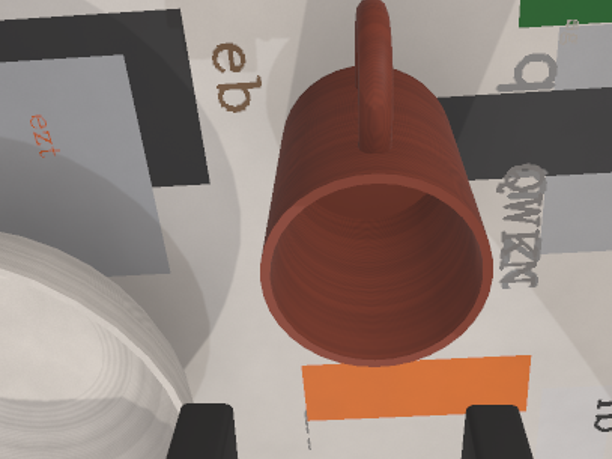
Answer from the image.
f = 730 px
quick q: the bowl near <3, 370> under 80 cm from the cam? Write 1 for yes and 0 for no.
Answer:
1
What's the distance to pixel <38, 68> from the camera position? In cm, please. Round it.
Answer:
29 cm
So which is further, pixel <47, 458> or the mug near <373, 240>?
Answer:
pixel <47, 458>
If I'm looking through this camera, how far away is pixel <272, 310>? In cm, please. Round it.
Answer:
22 cm
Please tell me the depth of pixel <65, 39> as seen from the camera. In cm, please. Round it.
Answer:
28 cm
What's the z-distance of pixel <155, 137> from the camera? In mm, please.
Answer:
300 mm
